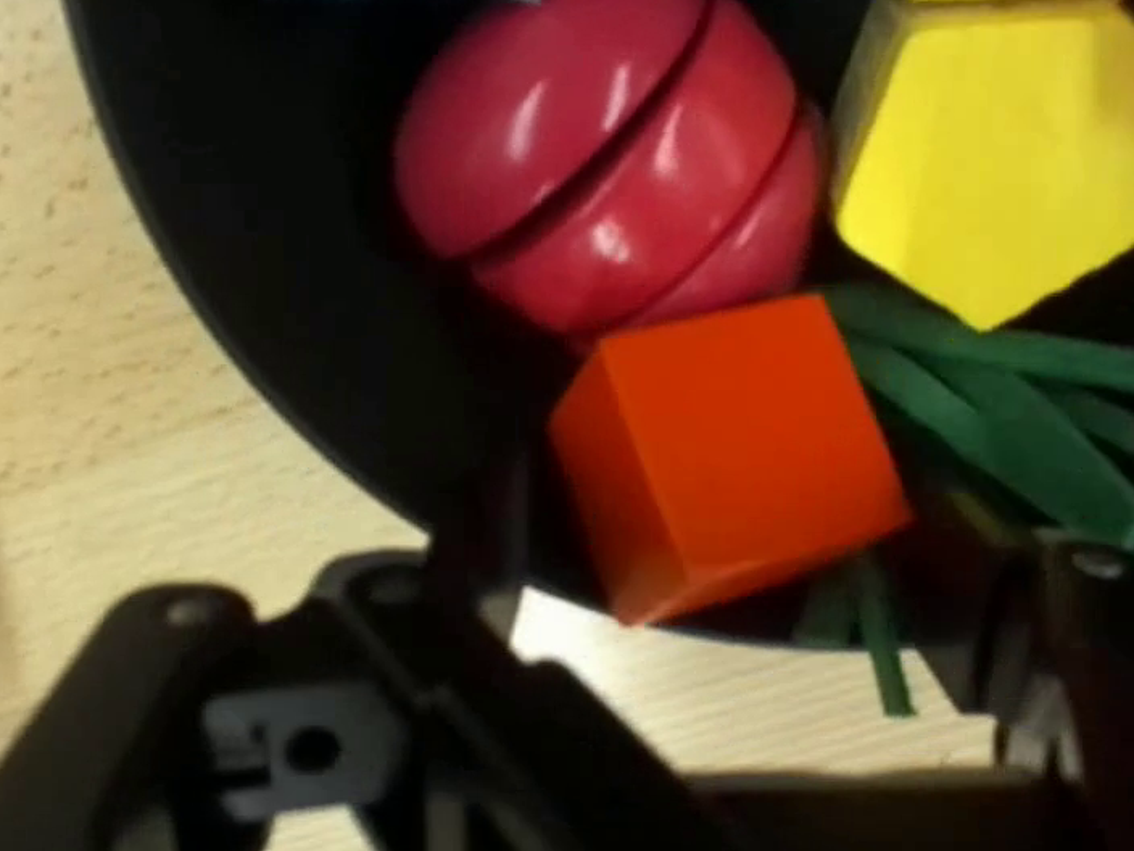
For this image, determine the depth of the orange-red block at column 719, row 444. Measure in inches. Answer in JSON.
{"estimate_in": 5.7}

Planning a pinch grasp on the orange-red block at column 719, row 444: how wide is it (inches)? Answer in JSON.
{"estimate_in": 1.5}

